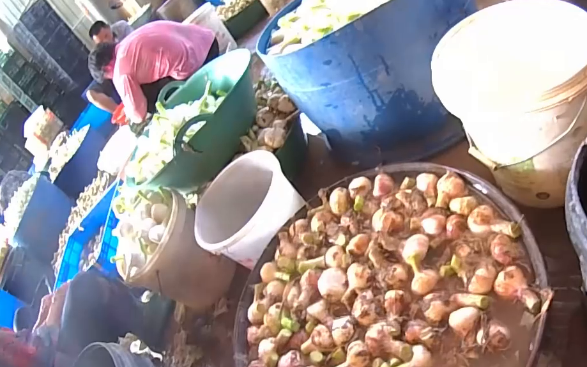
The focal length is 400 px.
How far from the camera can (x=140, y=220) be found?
1.107 metres

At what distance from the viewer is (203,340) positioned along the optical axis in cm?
115.0

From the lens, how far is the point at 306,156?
132.6 centimetres

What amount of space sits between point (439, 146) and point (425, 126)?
0.079m

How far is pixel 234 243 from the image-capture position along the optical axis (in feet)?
2.895

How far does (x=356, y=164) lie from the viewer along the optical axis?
1.134 metres

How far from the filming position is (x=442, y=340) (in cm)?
53.9

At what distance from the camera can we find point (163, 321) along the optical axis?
1.282 meters

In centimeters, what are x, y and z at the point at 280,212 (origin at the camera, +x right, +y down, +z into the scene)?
(-2.9, 6.4, 90.8)

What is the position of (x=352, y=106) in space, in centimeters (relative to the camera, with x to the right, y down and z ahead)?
(12.9, -17.9, 90.8)

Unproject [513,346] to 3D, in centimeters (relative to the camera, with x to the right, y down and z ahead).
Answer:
(31.0, 23.5, 47.0)

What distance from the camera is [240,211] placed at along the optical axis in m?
0.919

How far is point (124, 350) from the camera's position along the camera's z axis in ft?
2.264
